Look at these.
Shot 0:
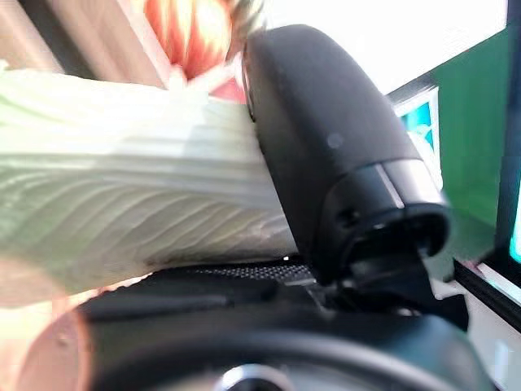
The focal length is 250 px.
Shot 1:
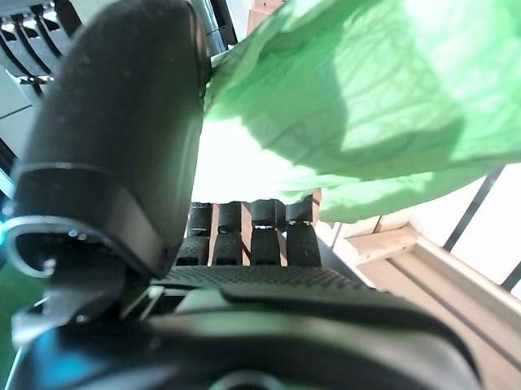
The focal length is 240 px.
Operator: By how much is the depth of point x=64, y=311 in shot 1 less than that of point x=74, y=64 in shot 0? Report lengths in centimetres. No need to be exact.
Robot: 29 cm
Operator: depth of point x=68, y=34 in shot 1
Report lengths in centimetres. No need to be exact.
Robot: 17 cm
